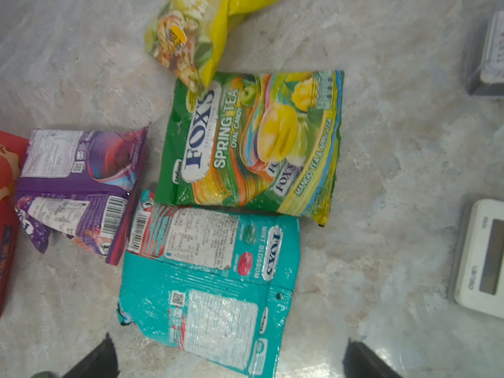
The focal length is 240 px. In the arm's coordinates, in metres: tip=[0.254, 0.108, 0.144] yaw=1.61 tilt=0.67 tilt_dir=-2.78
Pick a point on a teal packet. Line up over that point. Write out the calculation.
Teal packet: at (210, 266)
Spot straight below the gripper: (262, 304)
Gap right in the image ≈ -0.041 m
Gap up in the image ≈ 0.029 m
Image right, in the arm's axes = (cos(yaw), sin(yaw)) = (cos(1.61), sin(1.61)) = (-0.039, 0.999)
Image up, in the arm's axes = (-sin(yaw), cos(yaw)) = (-0.999, -0.039)
Move = gap right × image right + gap up × image up = -0.041 × (-0.039, 0.999) + 0.029 × (-0.999, -0.039) = (-0.027, -0.042) m
Goal = tip + move = (0.254, 0.108) + (-0.027, -0.042) = (0.227, 0.066) m
Length of the move = √((-0.027)² + (-0.042)²) = 0.050 m
Lined up before moving (within 0.02 m)? 0.050 ≥ 0.02, so no
